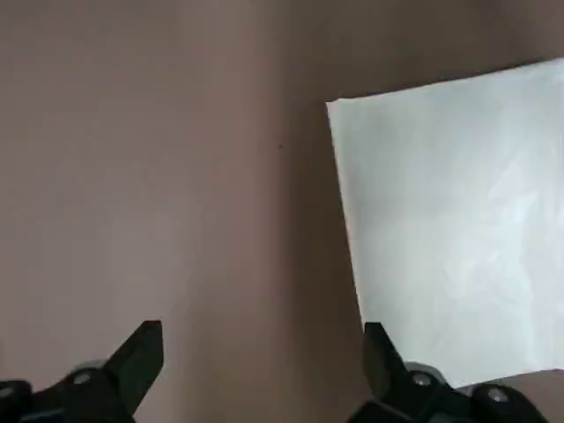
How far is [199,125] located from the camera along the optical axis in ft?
1.483

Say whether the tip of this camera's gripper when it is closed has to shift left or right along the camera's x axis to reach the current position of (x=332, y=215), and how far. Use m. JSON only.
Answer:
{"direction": "right", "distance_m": 0.078}

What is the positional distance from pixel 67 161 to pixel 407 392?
0.490 metres

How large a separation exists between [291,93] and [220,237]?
0.712 feet

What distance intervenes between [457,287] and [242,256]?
318 millimetres

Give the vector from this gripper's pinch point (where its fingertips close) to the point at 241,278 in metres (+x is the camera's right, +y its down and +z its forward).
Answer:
(-0.052, 0.037, 0.329)

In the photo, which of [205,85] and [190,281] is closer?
[205,85]

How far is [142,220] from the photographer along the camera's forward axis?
46.3 cm

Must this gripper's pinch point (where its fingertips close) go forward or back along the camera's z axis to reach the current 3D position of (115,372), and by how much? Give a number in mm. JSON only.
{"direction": "back", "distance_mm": 47}

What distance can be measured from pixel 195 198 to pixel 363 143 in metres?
0.242

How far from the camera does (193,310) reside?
1.594 feet

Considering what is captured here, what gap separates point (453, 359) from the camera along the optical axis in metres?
0.516

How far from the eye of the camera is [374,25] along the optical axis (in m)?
0.452

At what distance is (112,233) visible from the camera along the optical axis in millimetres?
462

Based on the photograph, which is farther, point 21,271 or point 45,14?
point 21,271

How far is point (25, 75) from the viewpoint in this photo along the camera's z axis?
427 millimetres

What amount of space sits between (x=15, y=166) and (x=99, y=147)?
0.361 feet

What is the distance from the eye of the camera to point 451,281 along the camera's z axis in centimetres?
50.0

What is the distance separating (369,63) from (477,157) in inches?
7.91

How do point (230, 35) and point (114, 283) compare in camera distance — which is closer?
point (230, 35)

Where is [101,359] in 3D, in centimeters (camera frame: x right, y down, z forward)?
(-24.9, 19.7, 46.5)

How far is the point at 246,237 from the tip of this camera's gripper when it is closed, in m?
0.325

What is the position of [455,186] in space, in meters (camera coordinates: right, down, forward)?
(0.244, -0.043, 0.484)

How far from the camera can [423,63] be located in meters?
0.465

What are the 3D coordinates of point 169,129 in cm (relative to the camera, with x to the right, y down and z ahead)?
(-15.0, -11.5, 45.0)
